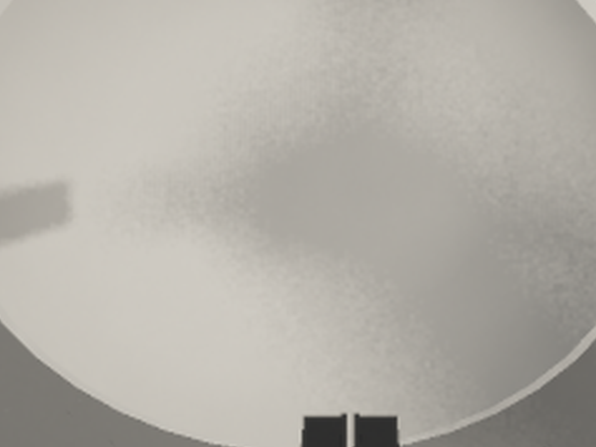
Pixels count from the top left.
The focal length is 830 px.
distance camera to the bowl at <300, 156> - 0.224 metres
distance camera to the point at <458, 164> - 0.224 metres
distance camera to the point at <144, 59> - 0.206 metres
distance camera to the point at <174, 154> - 0.226 metres
